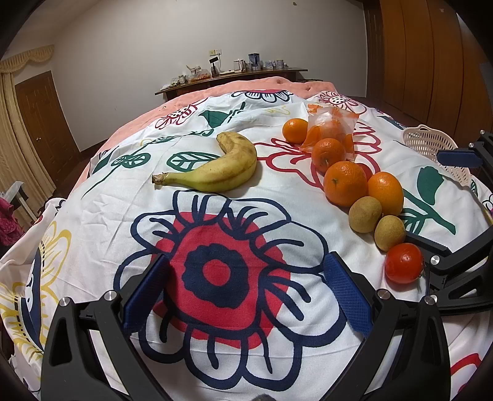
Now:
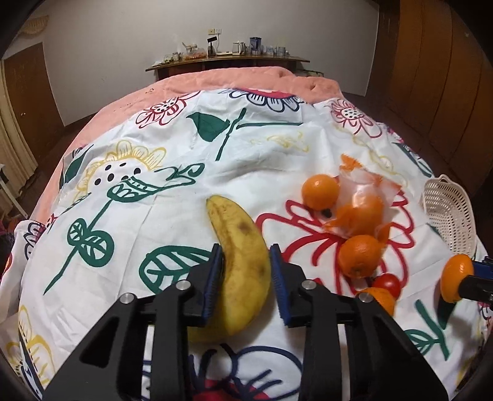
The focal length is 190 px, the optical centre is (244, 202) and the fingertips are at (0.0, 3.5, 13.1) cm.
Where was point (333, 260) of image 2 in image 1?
[310, 165]
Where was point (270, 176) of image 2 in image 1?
[260, 129]
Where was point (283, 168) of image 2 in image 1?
[270, 124]
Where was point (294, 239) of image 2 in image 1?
[276, 152]
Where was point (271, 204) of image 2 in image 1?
[260, 139]
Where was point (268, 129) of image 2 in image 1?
[261, 109]
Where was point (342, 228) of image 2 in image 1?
[312, 143]
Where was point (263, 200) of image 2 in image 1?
[254, 138]
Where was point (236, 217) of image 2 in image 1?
[236, 135]
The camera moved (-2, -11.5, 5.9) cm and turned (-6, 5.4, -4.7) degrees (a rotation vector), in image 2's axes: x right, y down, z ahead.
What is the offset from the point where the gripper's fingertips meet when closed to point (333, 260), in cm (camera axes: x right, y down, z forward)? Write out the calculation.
Match in image 1: (310, 165)
Lens distortion: too large to triangulate
Depth ≈ 15.3 cm
Right of the camera ≈ 8.1 cm
Down from the camera ≈ 5.3 cm
Offset = (right, down, depth) − fingertips = (8.1, 5.3, 15.3) − (0.0, 3.5, 13.1) = (8.1, 1.8, 2.2) cm
Between the fingers? no
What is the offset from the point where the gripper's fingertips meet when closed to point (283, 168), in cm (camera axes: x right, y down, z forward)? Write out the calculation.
Match in image 1: (270, 124)
Lens distortion: too large to triangulate
Depth ≈ 22.1 cm
Right of the camera = (x − centre x) × depth / focal length = (283 − 244) × 22.1 / 190 = 4.5 cm
Down from the camera = (y − centre y) × depth / focal length = (168 − 202) × 22.1 / 190 = -4.0 cm
Offset = (right, down, depth) − fingertips = (4.5, -4.0, 22.1) − (0.0, 3.5, 13.1) = (4.5, -7.5, 9.0) cm
Between the fingers? no
